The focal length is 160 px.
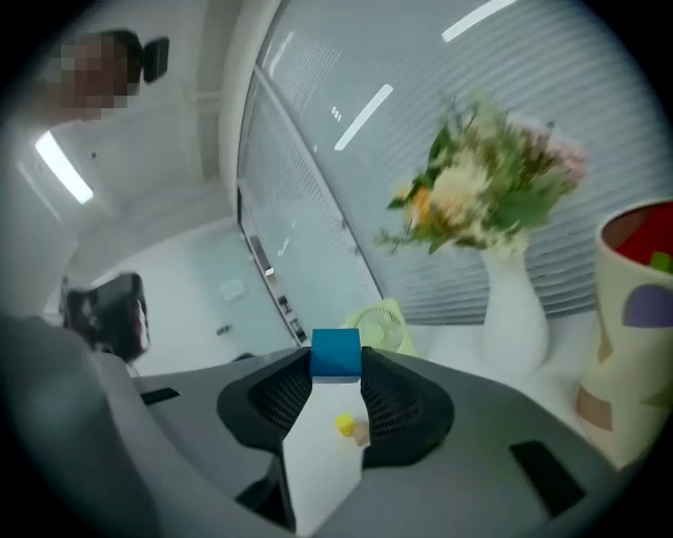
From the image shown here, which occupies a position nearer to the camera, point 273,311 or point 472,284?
point 472,284

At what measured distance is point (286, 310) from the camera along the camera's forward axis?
212.7cm

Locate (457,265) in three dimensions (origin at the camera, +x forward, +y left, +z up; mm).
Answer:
(307, -268, 6)

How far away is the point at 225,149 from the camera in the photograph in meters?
1.320

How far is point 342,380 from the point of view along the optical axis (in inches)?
3.63

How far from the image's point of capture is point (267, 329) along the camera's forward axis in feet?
6.345

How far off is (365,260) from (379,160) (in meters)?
0.297

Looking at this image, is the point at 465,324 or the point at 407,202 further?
the point at 465,324

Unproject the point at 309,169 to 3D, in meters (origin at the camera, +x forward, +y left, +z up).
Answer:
(0.536, 0.106, 0.370)

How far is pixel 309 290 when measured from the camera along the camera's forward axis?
946mm

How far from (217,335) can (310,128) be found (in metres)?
2.259

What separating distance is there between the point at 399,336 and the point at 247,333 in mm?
2092

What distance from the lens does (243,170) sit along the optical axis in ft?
3.845

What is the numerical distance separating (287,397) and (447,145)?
0.270 m

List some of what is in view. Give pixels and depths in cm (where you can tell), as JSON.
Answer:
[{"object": "container", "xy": [637, 314]}, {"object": "blue block", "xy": [334, 351], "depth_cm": 9.4}, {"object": "vase", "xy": [515, 310]}]

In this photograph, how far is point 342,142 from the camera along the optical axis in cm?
39.8

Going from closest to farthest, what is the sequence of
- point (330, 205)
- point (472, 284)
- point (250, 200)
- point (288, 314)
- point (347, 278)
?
point (472, 284) → point (330, 205) → point (347, 278) → point (250, 200) → point (288, 314)

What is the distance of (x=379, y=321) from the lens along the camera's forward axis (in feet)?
1.099
